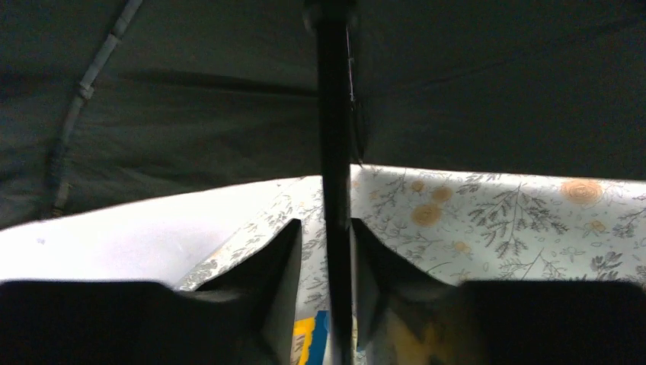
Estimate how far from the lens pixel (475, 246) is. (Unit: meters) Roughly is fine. 0.40
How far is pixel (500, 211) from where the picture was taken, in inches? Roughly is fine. 16
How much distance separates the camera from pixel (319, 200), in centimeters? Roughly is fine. 55
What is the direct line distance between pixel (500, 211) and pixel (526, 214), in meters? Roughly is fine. 0.03
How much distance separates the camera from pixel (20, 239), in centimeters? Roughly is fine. 41
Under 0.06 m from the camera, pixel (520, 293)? yep
